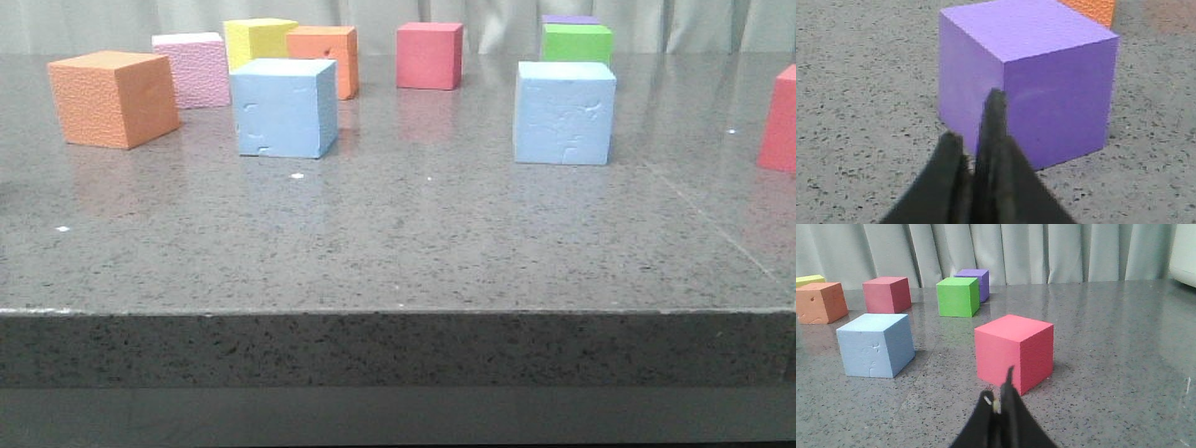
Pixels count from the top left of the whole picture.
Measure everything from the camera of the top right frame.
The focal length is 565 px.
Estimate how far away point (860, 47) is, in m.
0.36
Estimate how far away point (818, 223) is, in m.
0.22
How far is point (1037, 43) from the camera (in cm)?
23.6
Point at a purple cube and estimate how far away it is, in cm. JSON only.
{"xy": [1027, 77], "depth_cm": 22.8}
